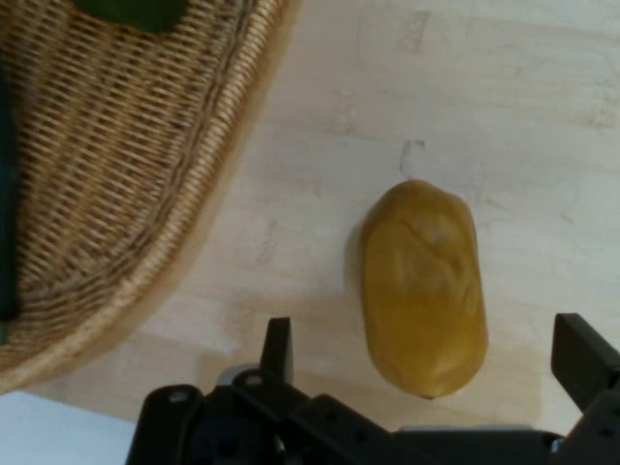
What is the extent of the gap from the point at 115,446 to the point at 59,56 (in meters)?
0.214

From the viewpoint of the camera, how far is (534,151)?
0.286 metres

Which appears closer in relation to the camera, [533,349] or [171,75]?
[533,349]

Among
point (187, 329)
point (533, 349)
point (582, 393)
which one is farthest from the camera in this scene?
point (187, 329)

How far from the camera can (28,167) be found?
32.2 cm

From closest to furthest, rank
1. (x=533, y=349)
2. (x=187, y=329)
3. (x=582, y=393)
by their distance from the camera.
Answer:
(x=582, y=393) < (x=533, y=349) < (x=187, y=329)

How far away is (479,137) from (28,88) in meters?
0.246

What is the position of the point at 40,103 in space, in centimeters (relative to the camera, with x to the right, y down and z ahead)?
(-15.0, -7.2, 32.8)

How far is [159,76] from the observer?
1.042 ft

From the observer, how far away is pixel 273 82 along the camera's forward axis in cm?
31.6

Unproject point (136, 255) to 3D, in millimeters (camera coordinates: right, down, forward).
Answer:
(-90, 12, 303)

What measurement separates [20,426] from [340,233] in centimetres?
20.1

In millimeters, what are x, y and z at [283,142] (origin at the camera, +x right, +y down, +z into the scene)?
(-14, -47, 310)

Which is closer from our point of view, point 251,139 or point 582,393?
point 582,393

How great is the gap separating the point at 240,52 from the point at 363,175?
9.6cm

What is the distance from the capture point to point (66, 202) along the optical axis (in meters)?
0.316

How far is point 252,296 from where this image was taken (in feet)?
0.985

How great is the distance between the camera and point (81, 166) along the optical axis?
31.8cm

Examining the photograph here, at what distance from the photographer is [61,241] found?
0.312 meters

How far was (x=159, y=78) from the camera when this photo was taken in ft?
1.041

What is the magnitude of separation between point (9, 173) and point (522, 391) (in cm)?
27.2

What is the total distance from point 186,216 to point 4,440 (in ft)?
0.614
